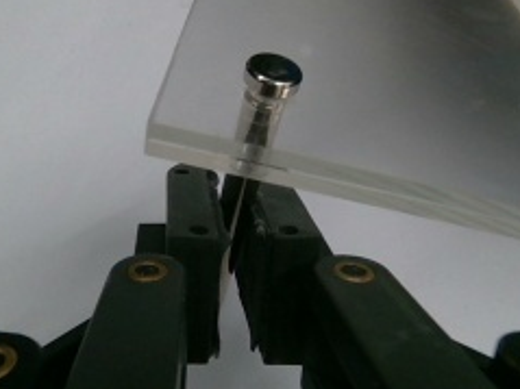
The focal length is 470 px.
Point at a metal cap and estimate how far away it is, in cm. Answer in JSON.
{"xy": [273, 74], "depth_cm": 9.0}
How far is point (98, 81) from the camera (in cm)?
15.8
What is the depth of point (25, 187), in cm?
13.3
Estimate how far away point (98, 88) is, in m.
0.157
